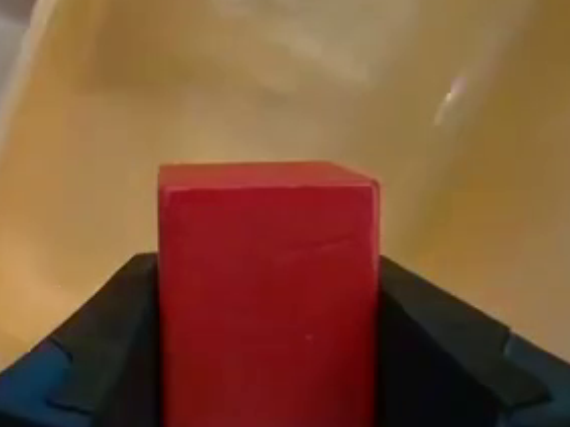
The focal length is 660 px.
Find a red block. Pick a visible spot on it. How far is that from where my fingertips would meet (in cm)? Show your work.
Where the fingertips would meet: pixel (267, 279), depth ~ 10.9 cm
Red block: pixel (269, 249), depth ~ 8.4 cm
Ahead = object depth - fingertip depth = 8.4 - 10.9 = -2.5 cm
Right of the fingertips ~ -0.2 cm
Down from the fingertips ~ -0.8 cm
Total distance = sqrt(ahead**2 + right**2 + down**2) = sqrt((-2.5)**2 + (-0.2)**2 + (-0.8)**2) = 2.6 cm
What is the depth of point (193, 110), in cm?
18.6
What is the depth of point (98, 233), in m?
0.20
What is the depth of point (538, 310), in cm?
15.5
